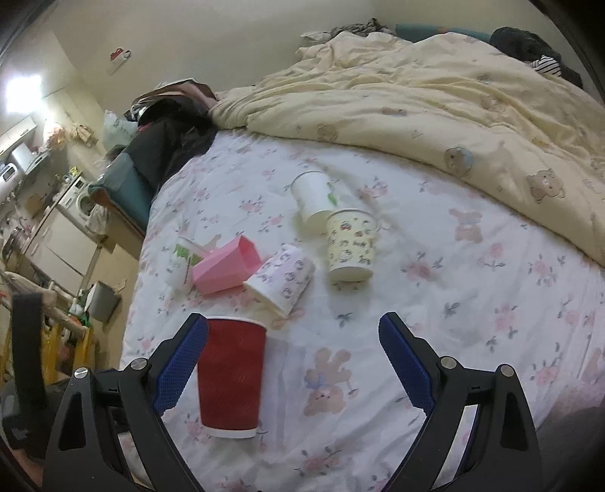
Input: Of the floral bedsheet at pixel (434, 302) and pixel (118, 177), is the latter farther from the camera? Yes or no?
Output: yes
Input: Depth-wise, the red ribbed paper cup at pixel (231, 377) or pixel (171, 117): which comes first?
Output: red ribbed paper cup at pixel (231, 377)
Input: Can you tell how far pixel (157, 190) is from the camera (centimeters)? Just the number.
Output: 63.6
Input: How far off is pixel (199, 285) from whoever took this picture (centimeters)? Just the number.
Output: 32.9
